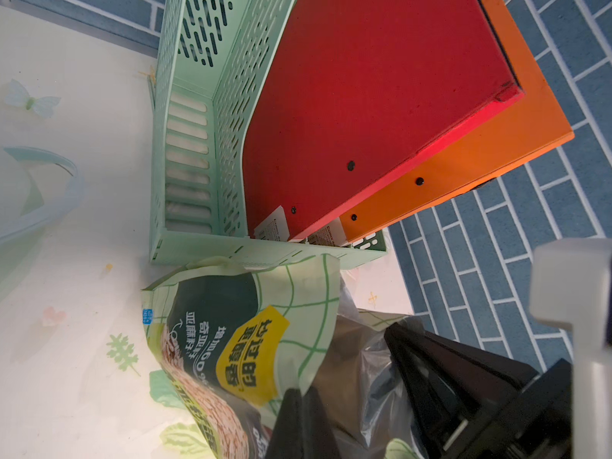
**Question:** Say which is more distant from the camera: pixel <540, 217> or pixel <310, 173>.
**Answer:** pixel <540, 217>

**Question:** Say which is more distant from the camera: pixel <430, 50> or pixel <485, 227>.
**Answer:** pixel <485, 227>

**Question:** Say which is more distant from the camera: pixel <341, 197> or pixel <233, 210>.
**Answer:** pixel <233, 210>

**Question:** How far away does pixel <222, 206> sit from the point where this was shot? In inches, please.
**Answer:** 13.7 inches

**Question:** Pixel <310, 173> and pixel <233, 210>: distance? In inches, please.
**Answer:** 4.4 inches

